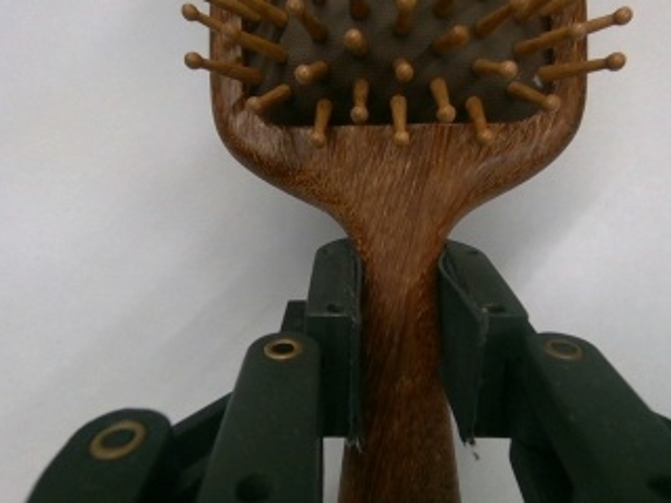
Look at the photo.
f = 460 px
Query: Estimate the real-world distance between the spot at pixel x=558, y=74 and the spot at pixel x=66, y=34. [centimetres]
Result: around 21.0 centimetres
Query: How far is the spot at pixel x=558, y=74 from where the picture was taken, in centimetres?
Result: around 8.4 centimetres
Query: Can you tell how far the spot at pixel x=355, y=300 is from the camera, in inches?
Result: around 3.0 inches
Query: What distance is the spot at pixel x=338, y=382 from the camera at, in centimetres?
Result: around 7.4 centimetres
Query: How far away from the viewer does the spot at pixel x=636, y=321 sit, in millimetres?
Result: around 129 millimetres
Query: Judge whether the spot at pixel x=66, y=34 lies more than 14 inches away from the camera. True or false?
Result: false
